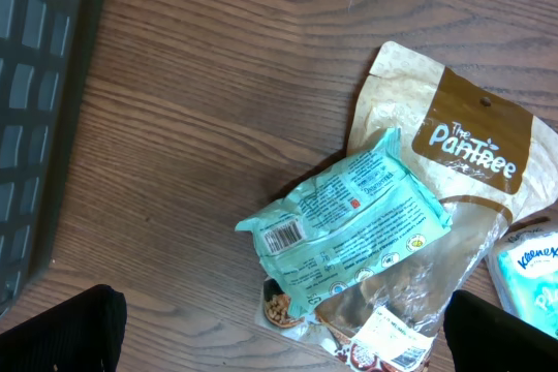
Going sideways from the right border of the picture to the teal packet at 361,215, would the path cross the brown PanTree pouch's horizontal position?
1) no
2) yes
2
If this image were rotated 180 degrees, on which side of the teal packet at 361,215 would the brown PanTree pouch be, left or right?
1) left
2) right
1
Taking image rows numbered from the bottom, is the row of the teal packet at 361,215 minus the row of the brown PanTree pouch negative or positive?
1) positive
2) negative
2
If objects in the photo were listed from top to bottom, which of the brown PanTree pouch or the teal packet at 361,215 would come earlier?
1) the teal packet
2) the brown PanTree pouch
2
